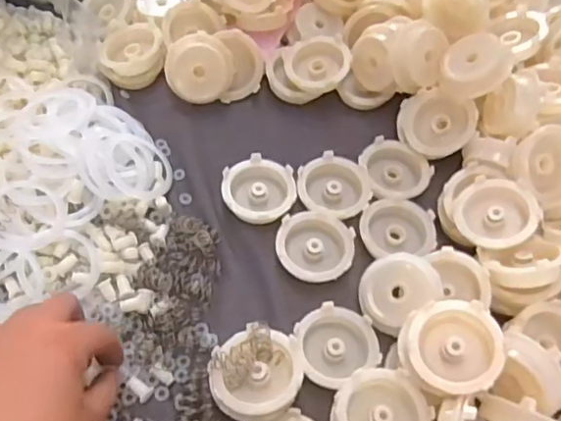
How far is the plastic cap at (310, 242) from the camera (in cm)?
41.9
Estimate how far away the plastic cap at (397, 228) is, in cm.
43.4
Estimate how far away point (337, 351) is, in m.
0.372
